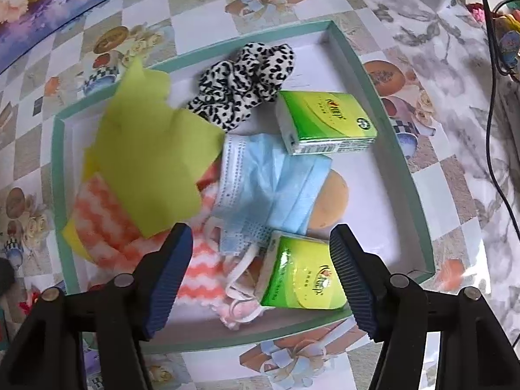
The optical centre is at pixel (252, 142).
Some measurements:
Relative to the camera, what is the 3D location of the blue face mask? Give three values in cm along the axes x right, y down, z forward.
(0.9, 1.9, 17.2)
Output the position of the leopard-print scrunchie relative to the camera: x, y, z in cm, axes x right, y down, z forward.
(-1.0, -5.8, 19.9)
